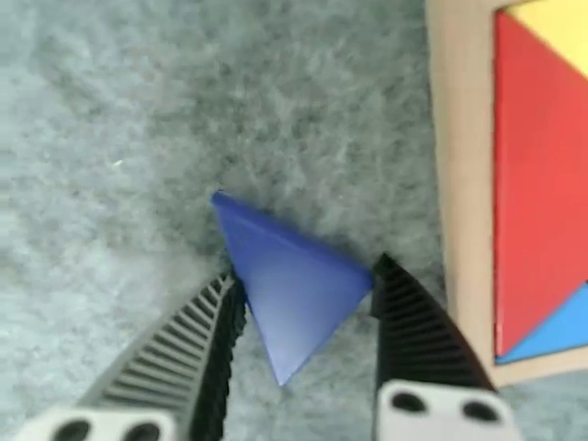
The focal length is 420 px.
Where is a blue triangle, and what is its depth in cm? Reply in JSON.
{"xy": [303, 287], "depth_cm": 10.7}
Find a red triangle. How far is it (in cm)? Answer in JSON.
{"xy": [542, 96], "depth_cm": 8.4}
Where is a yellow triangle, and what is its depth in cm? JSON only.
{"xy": [558, 22], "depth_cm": 7.8}
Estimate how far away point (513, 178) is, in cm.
9.3
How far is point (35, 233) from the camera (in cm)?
10.2
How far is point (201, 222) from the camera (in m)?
0.101
